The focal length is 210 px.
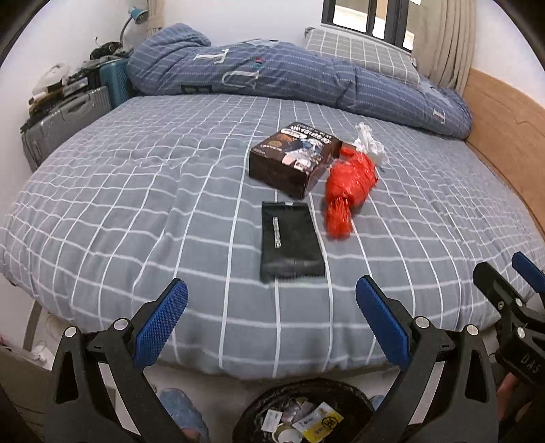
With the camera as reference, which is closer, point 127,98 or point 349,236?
point 349,236

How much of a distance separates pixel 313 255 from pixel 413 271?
0.397 ft

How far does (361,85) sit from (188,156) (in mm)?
748

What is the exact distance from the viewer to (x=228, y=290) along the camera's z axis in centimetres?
17.4

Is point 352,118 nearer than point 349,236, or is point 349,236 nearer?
point 349,236

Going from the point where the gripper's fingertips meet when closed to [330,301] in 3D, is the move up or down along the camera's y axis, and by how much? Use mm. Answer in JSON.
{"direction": "down", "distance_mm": 34}

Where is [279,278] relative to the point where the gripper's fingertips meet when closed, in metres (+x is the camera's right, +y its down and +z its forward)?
(0.009, 0.014, 0.055)

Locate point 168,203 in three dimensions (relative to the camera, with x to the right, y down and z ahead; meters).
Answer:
(-0.129, -0.026, 0.242)

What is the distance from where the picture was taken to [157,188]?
25.8 cm

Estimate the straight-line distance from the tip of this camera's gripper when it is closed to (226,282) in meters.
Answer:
0.06

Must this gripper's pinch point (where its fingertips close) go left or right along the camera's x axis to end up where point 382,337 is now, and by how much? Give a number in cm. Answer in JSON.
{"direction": "right", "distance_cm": 5.0}

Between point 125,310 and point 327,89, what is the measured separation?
877 mm

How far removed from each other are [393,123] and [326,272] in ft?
2.97

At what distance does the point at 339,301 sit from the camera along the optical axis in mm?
173

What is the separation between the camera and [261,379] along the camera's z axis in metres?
0.16

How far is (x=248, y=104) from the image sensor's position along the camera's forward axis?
2.106ft

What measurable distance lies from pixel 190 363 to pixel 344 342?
0.15m

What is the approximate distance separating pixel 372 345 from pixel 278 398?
0.27m

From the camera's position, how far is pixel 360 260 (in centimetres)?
20.4

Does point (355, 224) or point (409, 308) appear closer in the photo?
point (409, 308)

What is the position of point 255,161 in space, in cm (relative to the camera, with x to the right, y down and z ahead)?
(-2.0, -8.6, 27.7)

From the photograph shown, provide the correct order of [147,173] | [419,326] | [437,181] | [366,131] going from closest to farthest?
1. [419,326]
2. [147,173]
3. [366,131]
4. [437,181]

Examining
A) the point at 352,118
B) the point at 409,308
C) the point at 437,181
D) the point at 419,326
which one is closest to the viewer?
the point at 419,326

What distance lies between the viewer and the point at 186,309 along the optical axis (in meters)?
0.16

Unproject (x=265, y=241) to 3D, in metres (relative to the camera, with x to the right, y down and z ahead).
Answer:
(-0.005, 0.017, 0.208)

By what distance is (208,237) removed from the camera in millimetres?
205
